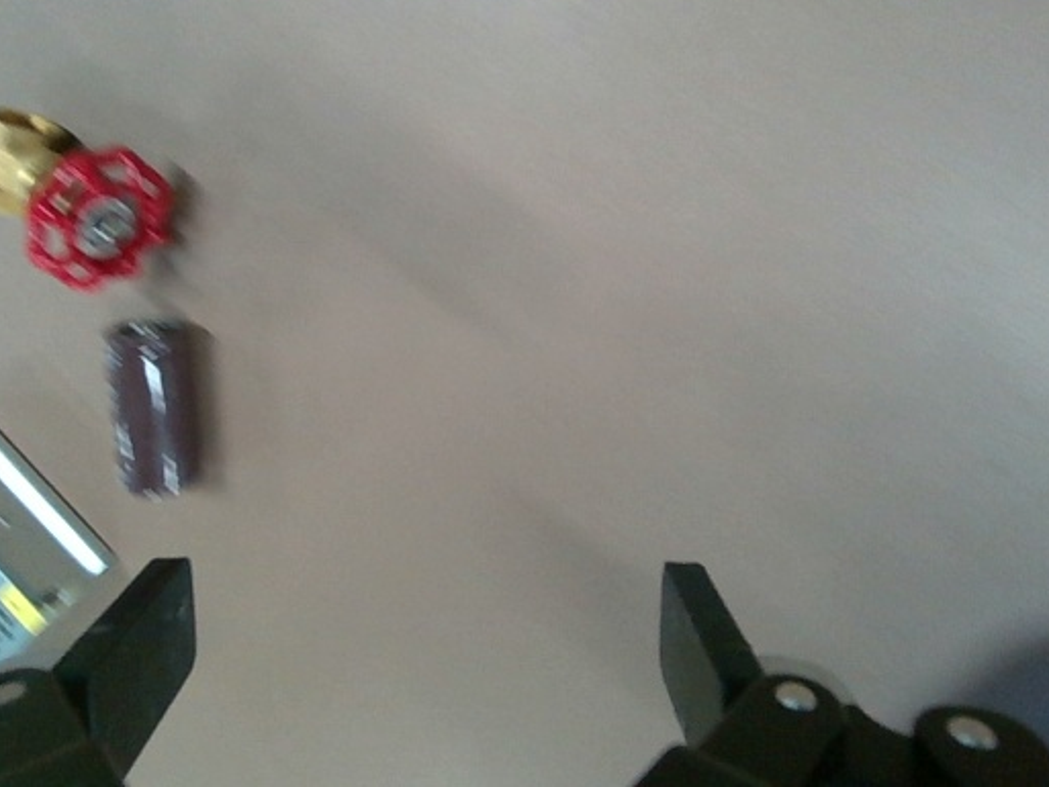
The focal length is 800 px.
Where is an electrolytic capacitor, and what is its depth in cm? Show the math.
Pixel: (154, 407)
Edge pixels: (154, 319), (154, 495)
Size in the image = 495 - 319 = 176 px
Real size: about 6.7 cm
Depth = focal length * real size / size in the image = 800 * 6.7 / 176 = 30.5 cm
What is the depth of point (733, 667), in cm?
11.5
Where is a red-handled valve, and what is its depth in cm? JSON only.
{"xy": [82, 209], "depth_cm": 25.4}
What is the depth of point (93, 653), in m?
0.12
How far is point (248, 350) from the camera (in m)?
0.30
